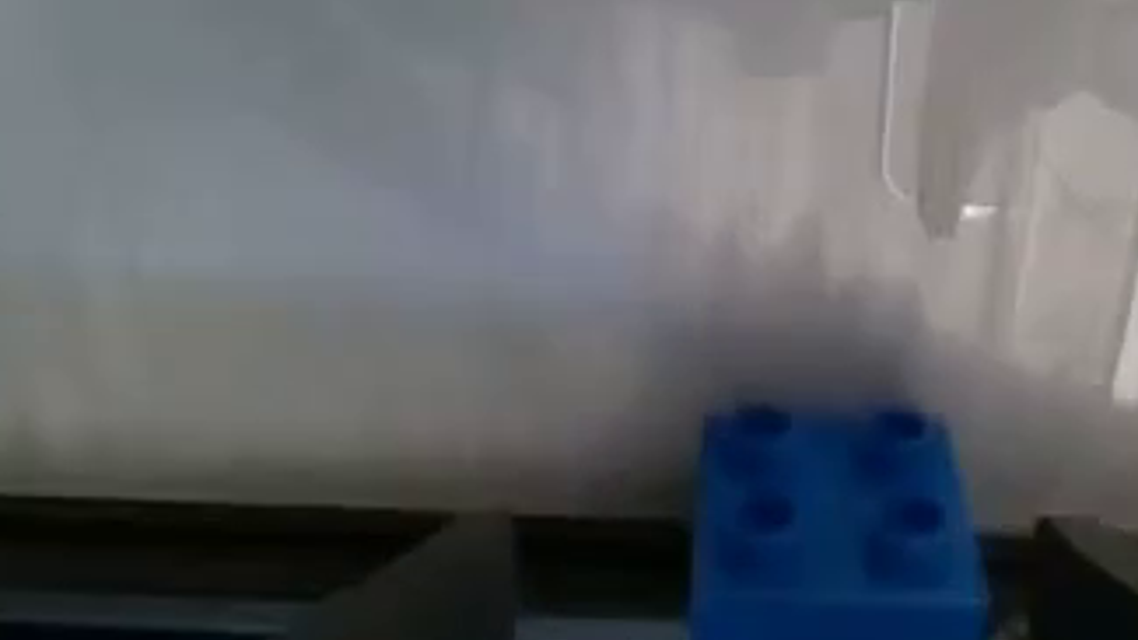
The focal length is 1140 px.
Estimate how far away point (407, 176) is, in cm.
13.4
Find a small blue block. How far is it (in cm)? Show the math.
Pixel: (838, 610)
Endpoints: (695, 555), (979, 562)
Size in pixels = √((979 − 695)² + (562 − 555)²) = 284 px
Real size ≈ 3.2 cm
Depth = focal length × real size / size in pixels = 1140 × 3.2 / 284 = 12.8 cm
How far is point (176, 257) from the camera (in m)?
0.143
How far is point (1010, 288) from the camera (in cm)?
13.4
